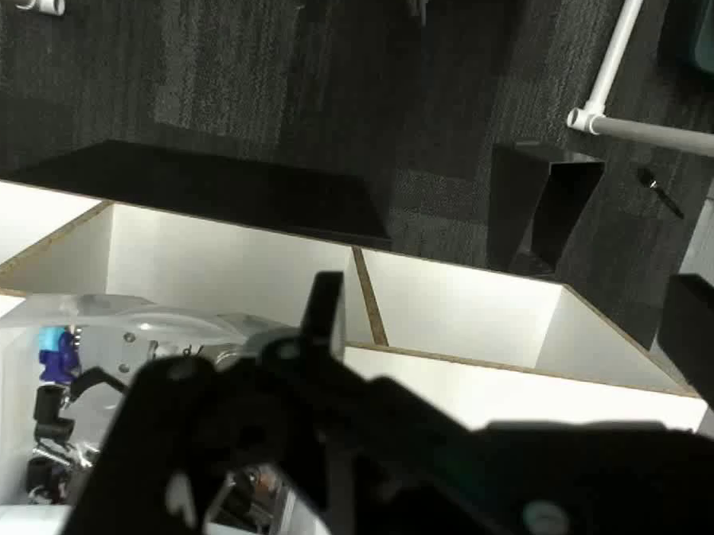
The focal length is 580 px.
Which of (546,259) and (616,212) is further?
(616,212)

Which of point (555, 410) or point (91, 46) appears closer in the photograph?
point (555, 410)

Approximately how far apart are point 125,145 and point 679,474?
118.7cm

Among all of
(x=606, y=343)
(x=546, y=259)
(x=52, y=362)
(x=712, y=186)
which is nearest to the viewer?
(x=52, y=362)

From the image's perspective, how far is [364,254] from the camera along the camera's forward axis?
710 mm

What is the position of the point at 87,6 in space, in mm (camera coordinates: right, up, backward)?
(-484, 473, -1093)

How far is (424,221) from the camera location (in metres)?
1.204

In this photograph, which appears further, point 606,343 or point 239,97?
point 239,97

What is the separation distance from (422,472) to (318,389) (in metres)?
0.029

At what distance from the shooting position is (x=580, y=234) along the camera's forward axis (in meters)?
1.258

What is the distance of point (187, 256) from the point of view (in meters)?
0.714

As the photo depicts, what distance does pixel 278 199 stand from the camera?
0.893 m

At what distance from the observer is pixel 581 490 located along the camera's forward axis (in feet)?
0.252

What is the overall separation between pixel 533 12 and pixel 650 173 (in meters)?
0.429

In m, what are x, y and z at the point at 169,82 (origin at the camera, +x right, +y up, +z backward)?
(-0.351, 0.350, -1.130)

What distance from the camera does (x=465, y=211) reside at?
120.4cm

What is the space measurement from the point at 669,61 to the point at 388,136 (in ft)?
1.968

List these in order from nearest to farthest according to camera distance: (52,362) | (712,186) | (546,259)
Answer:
(52,362), (546,259), (712,186)

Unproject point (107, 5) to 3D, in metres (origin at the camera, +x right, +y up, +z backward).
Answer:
(-0.450, 0.475, -1.093)

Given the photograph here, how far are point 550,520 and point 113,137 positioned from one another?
4.006 feet

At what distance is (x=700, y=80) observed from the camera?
1.167 metres

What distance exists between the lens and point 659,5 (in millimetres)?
1126

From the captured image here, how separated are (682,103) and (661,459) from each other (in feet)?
4.324
